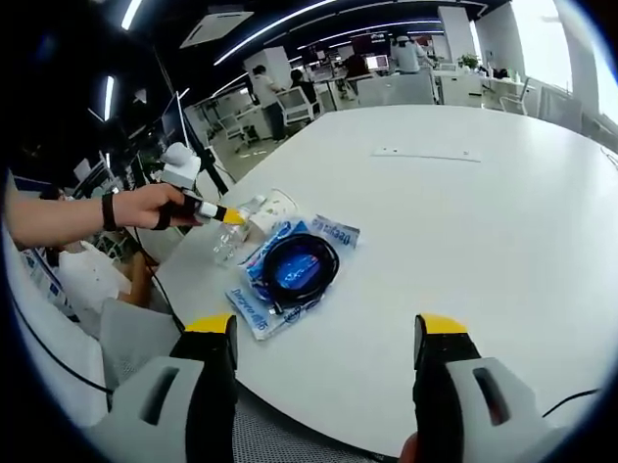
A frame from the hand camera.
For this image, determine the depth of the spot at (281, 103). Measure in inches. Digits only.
103.8
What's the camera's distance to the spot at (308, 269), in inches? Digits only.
11.9
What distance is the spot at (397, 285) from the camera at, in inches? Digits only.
9.7
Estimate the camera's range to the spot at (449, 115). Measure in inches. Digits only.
23.4
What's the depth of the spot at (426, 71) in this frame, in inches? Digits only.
67.9
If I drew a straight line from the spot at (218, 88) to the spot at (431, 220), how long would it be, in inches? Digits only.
230.9
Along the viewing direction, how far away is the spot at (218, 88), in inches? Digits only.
159.9
